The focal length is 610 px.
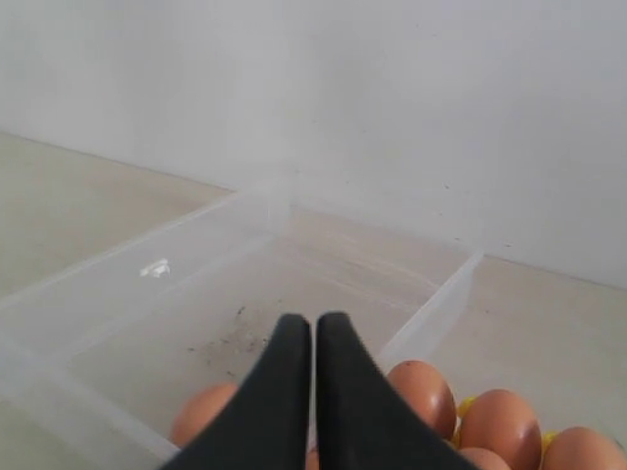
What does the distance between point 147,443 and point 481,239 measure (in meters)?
0.402

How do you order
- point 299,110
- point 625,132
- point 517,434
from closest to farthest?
point 517,434 < point 625,132 < point 299,110

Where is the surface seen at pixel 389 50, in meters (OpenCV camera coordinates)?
(0.074, -0.181, 0.586)

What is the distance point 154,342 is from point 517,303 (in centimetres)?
31.6

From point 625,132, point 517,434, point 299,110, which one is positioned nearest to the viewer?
point 517,434

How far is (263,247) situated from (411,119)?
0.201 metres

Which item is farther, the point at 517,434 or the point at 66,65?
the point at 66,65

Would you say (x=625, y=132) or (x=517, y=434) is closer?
(x=517, y=434)

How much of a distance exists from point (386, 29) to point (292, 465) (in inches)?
22.00

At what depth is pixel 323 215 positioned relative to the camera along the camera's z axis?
0.719m

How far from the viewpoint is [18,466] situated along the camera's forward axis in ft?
1.238

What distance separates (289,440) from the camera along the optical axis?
0.077 metres

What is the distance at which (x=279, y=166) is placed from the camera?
723 millimetres

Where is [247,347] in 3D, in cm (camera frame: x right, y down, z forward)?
(-5.1, 8.7, 48.3)

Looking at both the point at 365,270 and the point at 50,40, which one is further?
the point at 50,40

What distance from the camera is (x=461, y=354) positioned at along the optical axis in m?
0.488

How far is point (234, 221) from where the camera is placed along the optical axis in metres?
0.643

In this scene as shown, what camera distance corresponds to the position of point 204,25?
2.264 feet

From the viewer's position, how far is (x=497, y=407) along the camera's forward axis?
33.2 centimetres

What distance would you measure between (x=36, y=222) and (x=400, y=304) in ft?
1.346

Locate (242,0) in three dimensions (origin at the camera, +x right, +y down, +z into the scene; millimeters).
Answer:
(-77, -254, 650)

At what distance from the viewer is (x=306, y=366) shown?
97 millimetres

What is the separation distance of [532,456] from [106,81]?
702 millimetres
